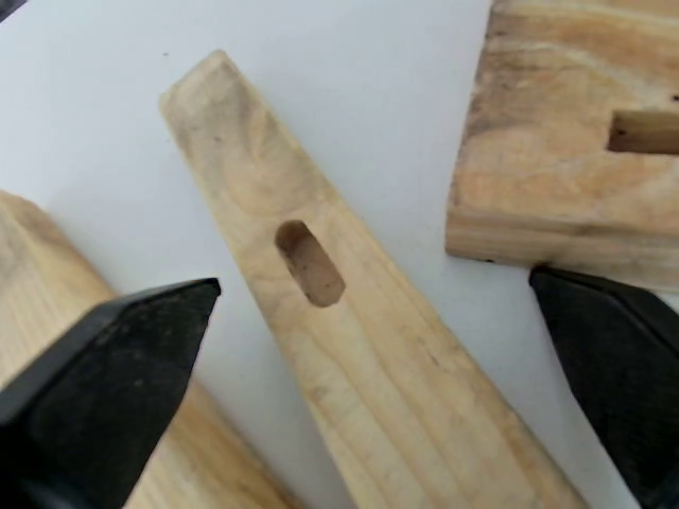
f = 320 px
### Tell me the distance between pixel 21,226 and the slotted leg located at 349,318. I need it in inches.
5.7 in

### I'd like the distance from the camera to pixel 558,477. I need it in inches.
2.6 in

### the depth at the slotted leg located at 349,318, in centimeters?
8.3 cm

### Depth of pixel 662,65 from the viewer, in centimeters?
6.9 cm

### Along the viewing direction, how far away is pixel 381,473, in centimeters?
7.1 cm

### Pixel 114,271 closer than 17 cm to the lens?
yes

